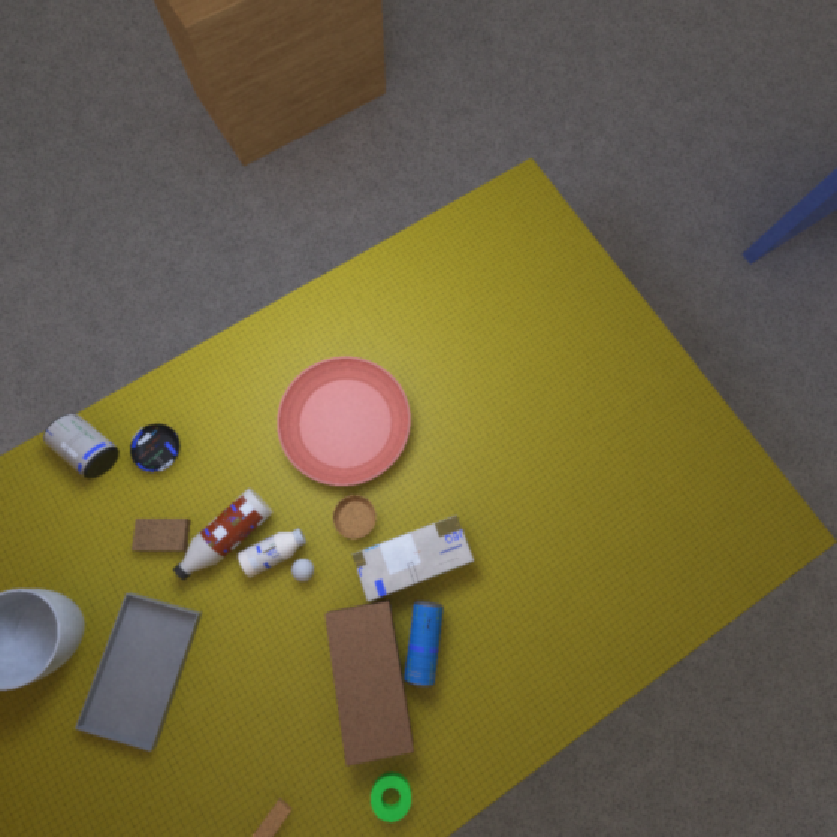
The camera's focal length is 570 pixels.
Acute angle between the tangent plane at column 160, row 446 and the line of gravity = 90 deg
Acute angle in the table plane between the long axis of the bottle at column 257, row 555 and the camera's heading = 58 deg
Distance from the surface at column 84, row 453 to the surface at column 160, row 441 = 12.9 cm
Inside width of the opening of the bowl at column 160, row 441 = 9.0 cm
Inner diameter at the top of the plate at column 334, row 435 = 24.3 cm
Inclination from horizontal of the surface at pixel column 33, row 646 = 0 deg
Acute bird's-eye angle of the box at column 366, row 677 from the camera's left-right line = 79 deg
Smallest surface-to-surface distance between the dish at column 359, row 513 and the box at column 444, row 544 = 2.3 cm
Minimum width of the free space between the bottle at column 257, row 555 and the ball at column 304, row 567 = 1.2 cm
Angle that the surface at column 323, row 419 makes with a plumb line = 90 deg
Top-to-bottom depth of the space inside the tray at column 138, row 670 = 2.0 cm
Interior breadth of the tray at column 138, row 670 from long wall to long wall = 13.0 cm
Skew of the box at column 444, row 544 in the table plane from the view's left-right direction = 20 deg
